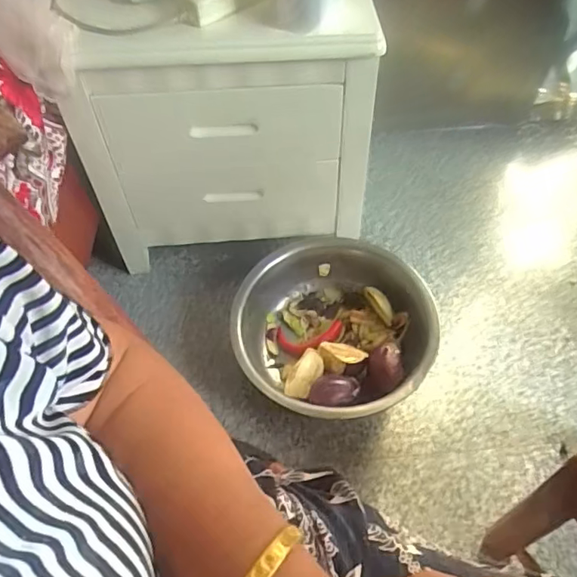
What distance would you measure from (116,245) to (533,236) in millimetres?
866

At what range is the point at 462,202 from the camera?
1197 mm

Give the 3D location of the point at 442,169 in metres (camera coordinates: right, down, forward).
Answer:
(0.373, -0.288, 1.244)

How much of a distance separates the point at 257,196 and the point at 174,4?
34.1 cm

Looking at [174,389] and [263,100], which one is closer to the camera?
[174,389]

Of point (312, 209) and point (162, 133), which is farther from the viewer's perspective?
point (312, 209)

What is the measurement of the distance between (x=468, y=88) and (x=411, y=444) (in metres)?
0.92

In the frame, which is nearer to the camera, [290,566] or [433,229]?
[290,566]

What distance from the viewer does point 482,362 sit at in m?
0.96

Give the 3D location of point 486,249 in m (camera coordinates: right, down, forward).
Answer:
(0.426, -0.084, 1.115)

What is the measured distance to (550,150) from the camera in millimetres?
1396

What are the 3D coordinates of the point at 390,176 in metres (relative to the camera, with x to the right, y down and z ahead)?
(0.245, -0.269, 1.238)

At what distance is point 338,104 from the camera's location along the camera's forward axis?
777 mm

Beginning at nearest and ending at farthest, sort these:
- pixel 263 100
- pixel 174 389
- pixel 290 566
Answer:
pixel 290 566
pixel 174 389
pixel 263 100

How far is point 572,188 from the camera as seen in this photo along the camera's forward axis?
4.061ft

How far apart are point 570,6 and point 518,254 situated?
0.61 meters

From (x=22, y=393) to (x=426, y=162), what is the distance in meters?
1.18

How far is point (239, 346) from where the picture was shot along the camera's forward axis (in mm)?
876

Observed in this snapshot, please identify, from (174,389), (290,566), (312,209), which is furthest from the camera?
(312,209)

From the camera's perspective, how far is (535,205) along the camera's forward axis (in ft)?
3.92

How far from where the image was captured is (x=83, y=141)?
2.602 feet

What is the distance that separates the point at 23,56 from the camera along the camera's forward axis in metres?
0.65

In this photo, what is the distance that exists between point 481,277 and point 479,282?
0.02m
